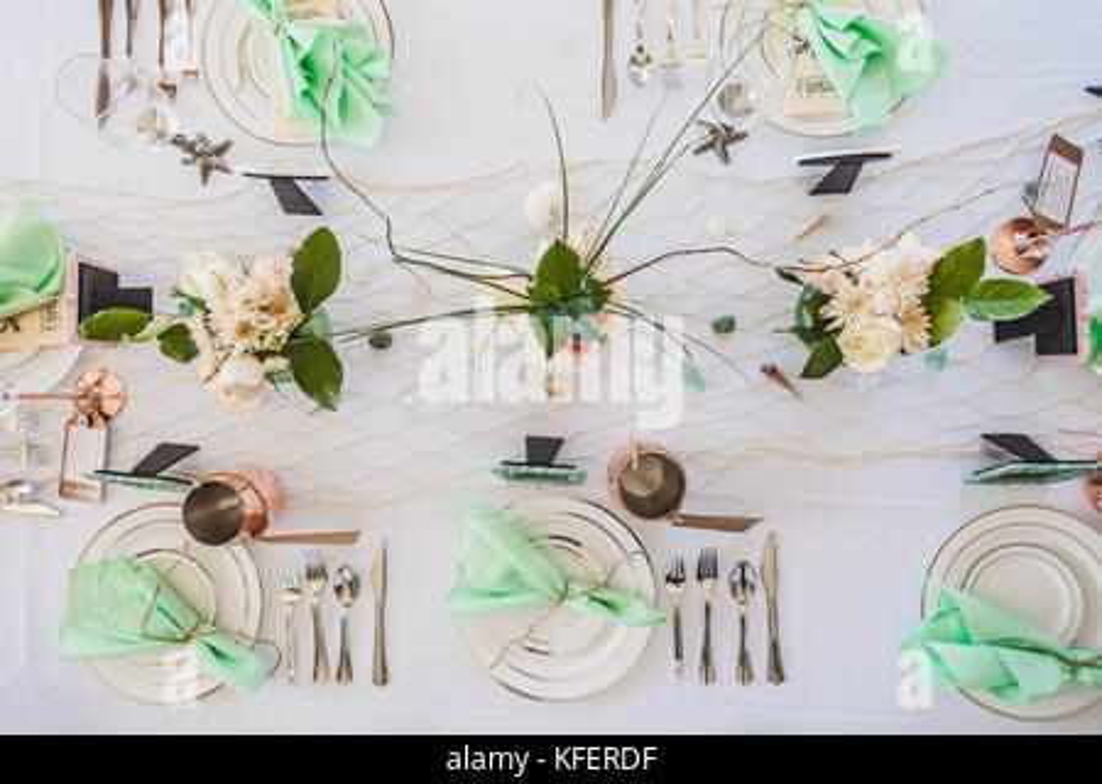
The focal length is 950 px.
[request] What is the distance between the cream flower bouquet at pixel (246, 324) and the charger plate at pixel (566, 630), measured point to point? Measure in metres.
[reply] around 0.584 metres
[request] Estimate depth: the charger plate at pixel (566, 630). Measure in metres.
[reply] around 1.292 metres
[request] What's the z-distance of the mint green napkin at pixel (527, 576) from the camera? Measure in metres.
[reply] around 1.222 metres
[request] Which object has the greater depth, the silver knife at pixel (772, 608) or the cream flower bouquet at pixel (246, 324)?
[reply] the silver knife
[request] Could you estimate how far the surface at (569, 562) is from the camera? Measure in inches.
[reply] around 50.6 inches
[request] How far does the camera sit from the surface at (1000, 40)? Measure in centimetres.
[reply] around 128.4 centimetres
